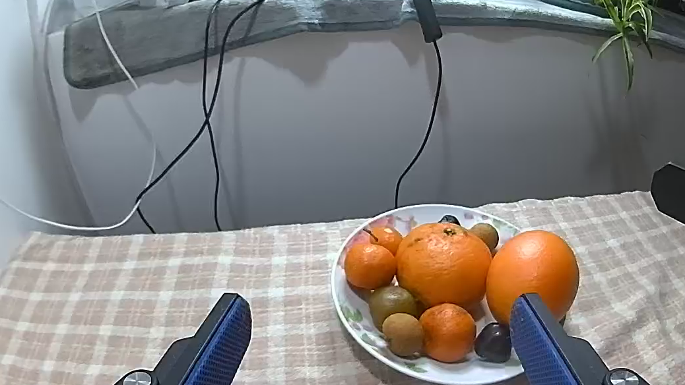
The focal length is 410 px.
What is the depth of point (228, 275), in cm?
32.0
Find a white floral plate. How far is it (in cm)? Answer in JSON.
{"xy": [471, 372], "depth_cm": 23.2}
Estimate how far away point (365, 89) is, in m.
0.482
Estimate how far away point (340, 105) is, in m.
0.488
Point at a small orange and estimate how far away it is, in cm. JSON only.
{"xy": [449, 327], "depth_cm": 24.1}
